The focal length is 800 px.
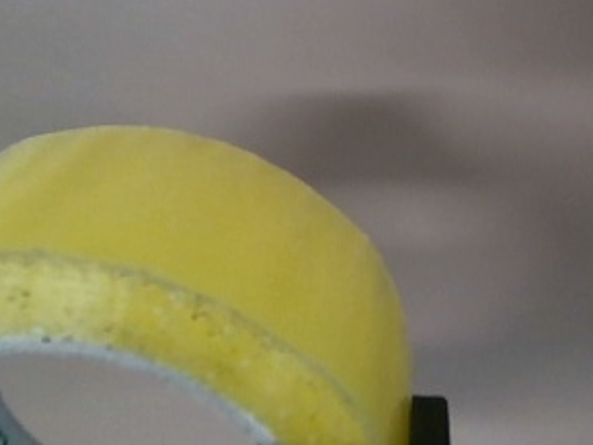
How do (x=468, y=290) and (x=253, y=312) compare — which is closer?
(x=253, y=312)

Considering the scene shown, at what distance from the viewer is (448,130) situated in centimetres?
24.3

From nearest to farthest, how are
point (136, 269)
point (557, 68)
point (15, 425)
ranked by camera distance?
point (136, 269) → point (15, 425) → point (557, 68)

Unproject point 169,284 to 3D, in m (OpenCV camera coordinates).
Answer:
(-0.017, 0.008, 0.115)

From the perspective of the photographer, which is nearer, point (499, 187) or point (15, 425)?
point (15, 425)

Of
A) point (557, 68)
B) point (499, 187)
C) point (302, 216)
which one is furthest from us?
point (499, 187)

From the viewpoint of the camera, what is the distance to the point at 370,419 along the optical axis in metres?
0.12

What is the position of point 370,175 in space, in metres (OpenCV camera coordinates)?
(0.024, -0.015, 0.256)

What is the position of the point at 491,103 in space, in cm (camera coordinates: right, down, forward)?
(5.9, -3.6, 23.6)

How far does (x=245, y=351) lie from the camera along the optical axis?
0.386 feet

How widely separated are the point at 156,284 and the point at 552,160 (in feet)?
0.53

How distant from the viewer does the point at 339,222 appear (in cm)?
15.3

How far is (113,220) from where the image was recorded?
124 mm

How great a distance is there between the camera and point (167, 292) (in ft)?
0.38

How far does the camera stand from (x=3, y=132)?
0.930 feet

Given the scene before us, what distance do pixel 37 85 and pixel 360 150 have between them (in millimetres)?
108

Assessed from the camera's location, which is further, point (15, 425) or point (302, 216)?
point (15, 425)

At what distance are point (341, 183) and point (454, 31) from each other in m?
0.06

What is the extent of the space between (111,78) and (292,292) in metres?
0.16

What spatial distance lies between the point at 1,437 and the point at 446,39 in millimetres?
153

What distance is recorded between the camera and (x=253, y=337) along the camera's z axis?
11.7 centimetres

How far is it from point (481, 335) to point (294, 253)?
6.13 inches

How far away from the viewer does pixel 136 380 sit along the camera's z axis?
1.037 feet
